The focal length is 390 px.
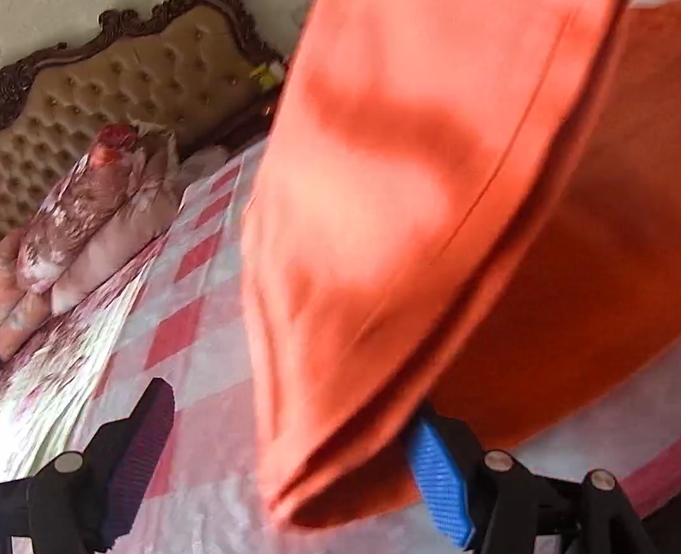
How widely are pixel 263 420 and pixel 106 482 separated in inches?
3.88

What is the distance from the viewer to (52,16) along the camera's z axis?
3.527 feet

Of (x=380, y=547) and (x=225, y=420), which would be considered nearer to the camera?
(x=380, y=547)

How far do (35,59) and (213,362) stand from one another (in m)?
1.846

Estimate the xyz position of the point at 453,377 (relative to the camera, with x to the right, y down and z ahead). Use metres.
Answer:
(0.039, 0.033, 0.124)

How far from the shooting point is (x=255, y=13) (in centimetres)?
128.7

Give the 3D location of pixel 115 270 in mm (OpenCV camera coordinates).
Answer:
(-732, -23, 1122)

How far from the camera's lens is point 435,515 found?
0.077 metres

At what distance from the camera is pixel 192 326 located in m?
0.268

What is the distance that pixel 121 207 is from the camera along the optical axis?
1.048m

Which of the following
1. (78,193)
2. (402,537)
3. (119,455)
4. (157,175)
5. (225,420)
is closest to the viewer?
(119,455)

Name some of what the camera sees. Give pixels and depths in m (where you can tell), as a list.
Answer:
- orange pants (444, 174)
- tufted headboard (122, 92): 1.305 m
- checked bedcover (185, 326): 0.274 m

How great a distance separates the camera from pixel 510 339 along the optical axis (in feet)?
0.401

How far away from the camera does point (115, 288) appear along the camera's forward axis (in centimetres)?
99.6

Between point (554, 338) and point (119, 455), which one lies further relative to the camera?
point (554, 338)

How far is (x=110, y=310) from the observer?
0.870 meters

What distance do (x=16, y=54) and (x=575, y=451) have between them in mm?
2145

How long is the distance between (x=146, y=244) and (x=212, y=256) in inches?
36.61
